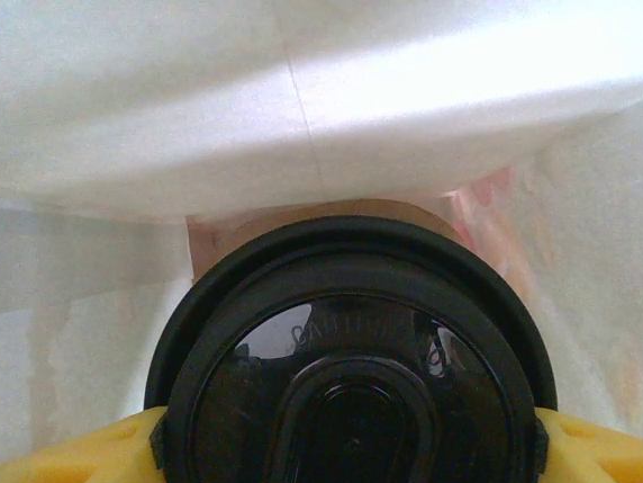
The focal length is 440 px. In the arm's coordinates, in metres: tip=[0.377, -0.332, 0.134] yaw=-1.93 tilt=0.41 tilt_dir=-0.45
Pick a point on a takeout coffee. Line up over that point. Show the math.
Takeout coffee: at (354, 394)
Where the gripper would land: (350, 434)
Error right in the picture: about 0.001 m
Error up in the picture: about 0.012 m
Picture right, in the arm's axes = (cos(yaw), sin(yaw)) = (cos(-1.93), sin(-1.93)) = (-0.352, -0.936)
Picture up, in the arm's axes = (-sin(yaw), cos(yaw)) = (0.936, -0.352)
Move = error right * picture right + error up * picture up = 0.001 * (-0.352, -0.936) + 0.012 * (0.936, -0.352) = (0.011, -0.005) m
Target = tip + move = (0.377, -0.332) + (0.011, -0.005) = (0.388, -0.337) m
Distance to move = sqrt(0.011^2 + (-0.005)^2) = 0.012 m
Lined up already (within 0.02 m)? 0.012 < 0.02, so yes
